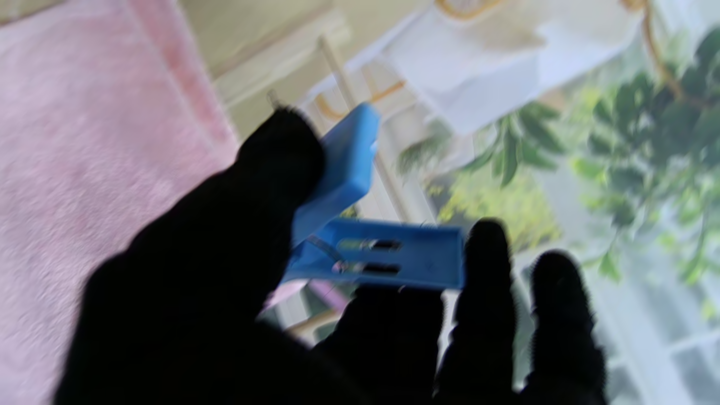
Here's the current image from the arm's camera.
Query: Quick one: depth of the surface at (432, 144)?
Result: It's about 54.2 cm away.
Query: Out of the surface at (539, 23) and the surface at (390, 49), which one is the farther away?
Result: The farther one is the surface at (390, 49).
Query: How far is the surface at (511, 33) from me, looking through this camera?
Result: That's 46.4 cm.
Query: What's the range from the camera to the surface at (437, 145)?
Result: 54.0 cm.
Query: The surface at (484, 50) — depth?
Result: Maybe 48.5 cm.
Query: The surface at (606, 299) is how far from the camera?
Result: That's 46.3 cm.
